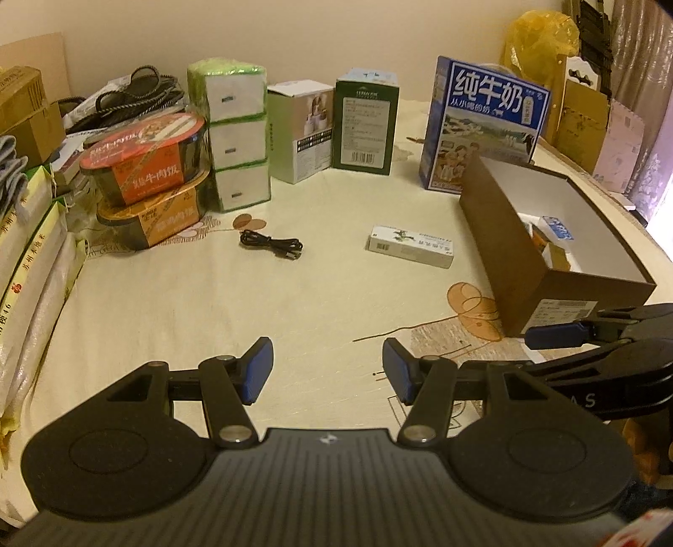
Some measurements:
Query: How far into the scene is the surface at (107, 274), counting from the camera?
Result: 0.407 metres
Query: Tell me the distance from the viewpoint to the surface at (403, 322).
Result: 0.369 metres
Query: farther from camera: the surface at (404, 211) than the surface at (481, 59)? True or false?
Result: false
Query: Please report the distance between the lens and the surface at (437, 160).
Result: 0.576 metres
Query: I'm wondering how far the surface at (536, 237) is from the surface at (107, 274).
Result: 0.749 metres
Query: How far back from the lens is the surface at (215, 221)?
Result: 0.510 metres
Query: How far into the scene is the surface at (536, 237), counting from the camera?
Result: 0.496 metres
